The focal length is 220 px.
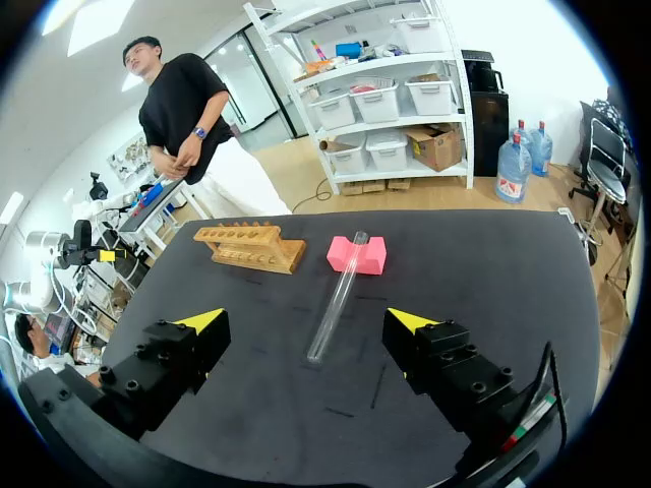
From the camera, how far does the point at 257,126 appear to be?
4.05m

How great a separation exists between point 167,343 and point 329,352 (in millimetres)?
238

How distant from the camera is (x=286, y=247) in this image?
0.40 m

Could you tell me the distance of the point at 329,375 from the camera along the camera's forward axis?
22.9 centimetres

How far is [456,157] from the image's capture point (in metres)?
1.22

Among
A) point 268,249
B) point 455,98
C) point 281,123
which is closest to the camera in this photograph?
point 268,249

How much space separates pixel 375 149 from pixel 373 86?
465mm

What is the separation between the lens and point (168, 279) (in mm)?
526

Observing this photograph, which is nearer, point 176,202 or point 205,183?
point 205,183

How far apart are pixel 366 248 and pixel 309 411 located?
0.24m

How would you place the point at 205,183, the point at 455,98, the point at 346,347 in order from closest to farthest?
the point at 346,347, the point at 205,183, the point at 455,98

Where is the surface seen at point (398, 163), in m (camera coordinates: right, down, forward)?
(0.612, -0.534, 1.397)

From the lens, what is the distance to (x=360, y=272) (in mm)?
321

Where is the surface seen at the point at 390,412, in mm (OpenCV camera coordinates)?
(85, 194, 168)

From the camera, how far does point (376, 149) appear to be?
1365 mm

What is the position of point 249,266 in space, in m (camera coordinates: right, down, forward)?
(-0.129, 0.060, 0.426)

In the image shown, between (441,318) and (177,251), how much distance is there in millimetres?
733

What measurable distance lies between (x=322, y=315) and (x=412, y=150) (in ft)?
5.09

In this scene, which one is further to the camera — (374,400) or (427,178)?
(427,178)

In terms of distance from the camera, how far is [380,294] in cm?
28.3

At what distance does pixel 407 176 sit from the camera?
1423mm

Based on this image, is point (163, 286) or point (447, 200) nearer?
point (163, 286)

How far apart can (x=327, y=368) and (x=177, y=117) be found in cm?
91.6
